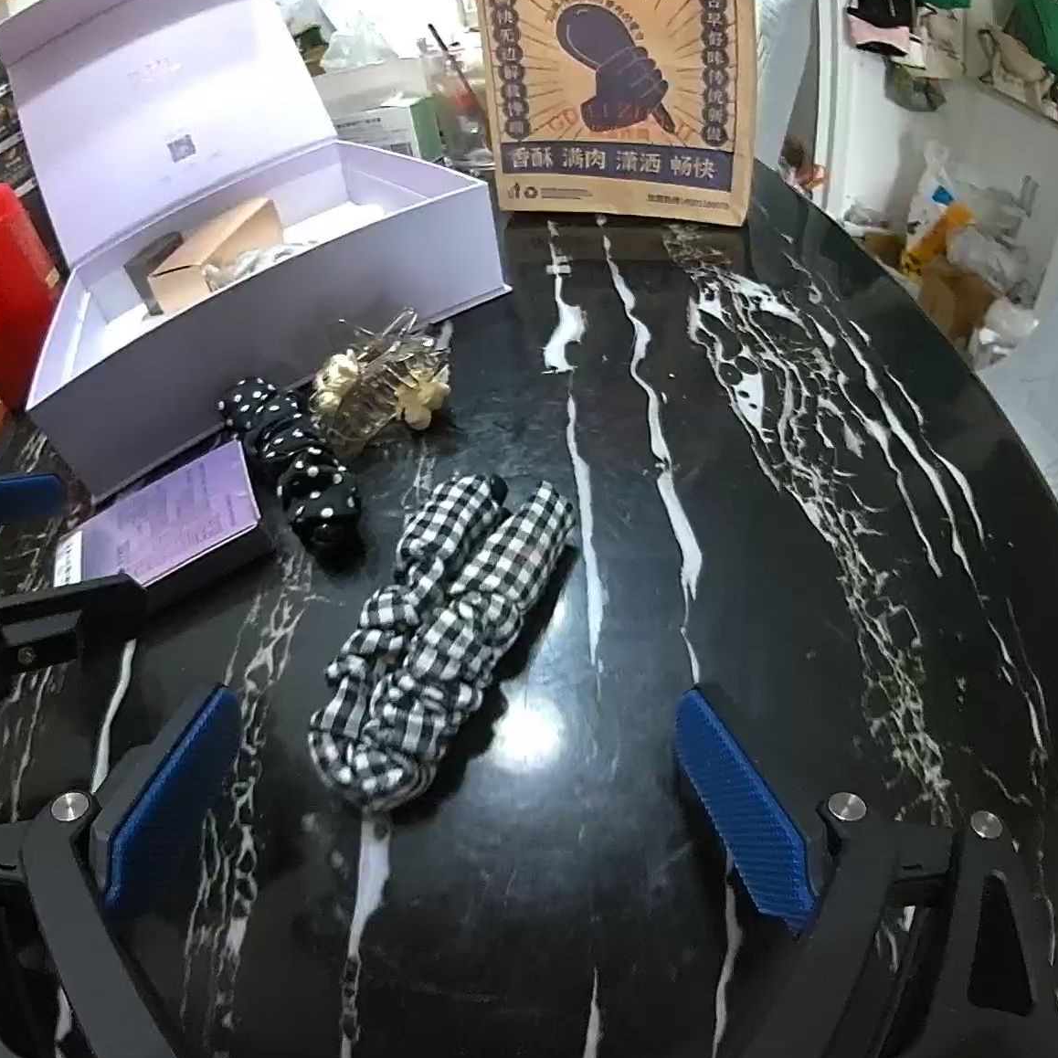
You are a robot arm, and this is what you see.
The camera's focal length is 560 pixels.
Would a 2 cm slot accommodate the checked scrunchie widthwise? (Y/N)
N.

What distance separates the brown paper bag at (616, 65) from the checked scrunchie at (451, 640), in centimeters?
30.6

Who's farther from the camera here, the checked scrunchie or the brown paper bag?
brown paper bag

